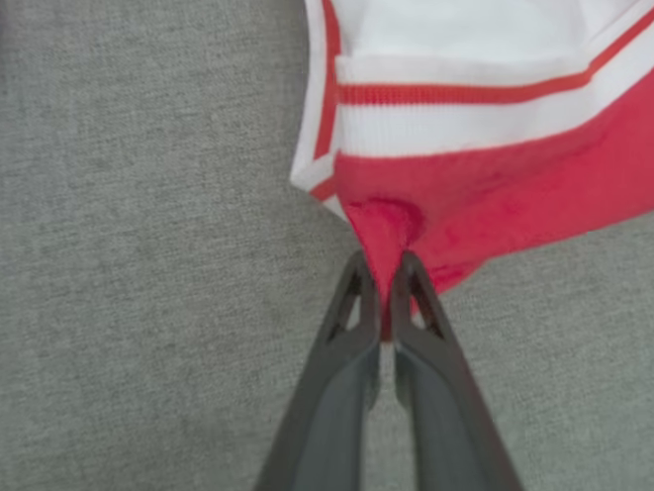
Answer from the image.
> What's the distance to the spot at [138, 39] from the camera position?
15.6 cm
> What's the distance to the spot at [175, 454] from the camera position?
14.6 cm
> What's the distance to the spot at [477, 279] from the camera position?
15.3 cm
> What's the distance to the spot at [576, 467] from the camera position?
14.9 cm
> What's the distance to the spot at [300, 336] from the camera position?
14.9 cm
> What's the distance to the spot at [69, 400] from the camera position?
14.6 cm
